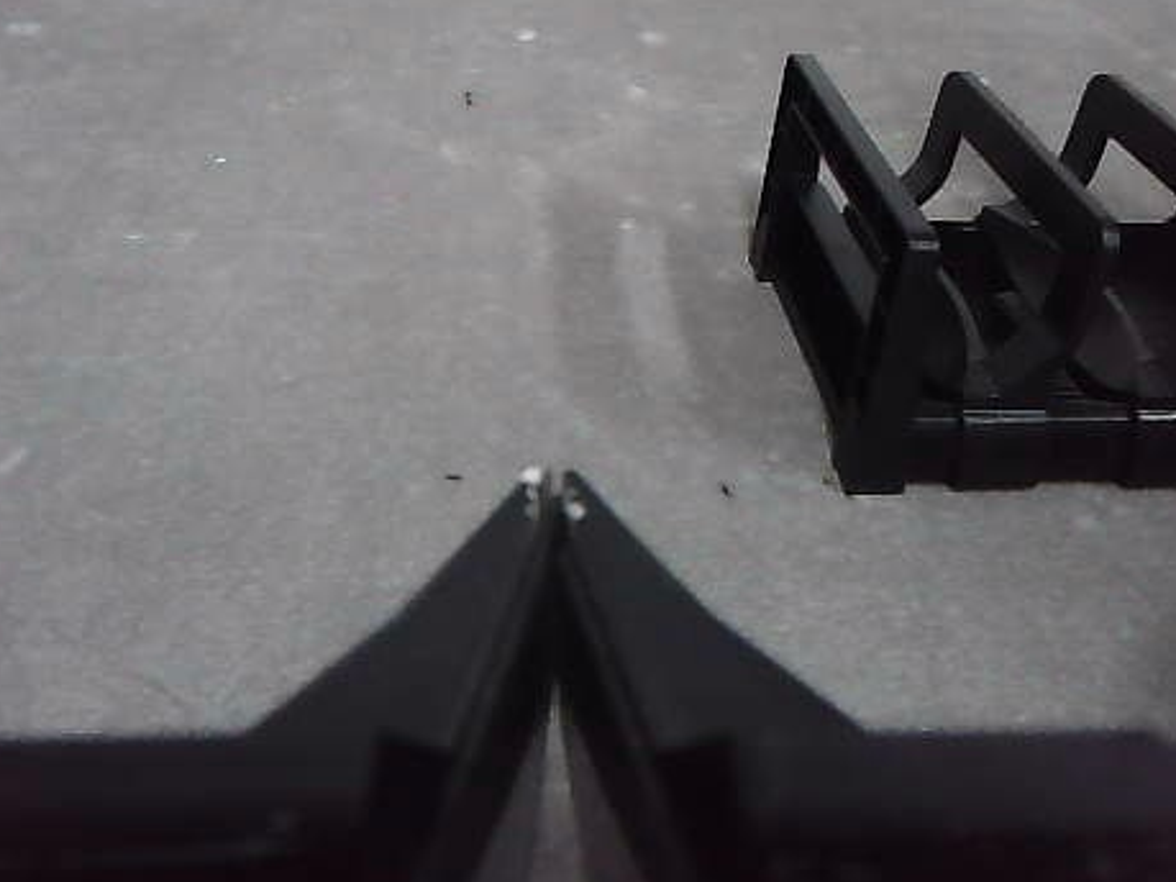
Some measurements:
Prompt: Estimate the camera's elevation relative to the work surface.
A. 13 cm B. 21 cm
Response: B. 21 cm

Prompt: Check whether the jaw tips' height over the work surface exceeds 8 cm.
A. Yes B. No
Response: A. Yes

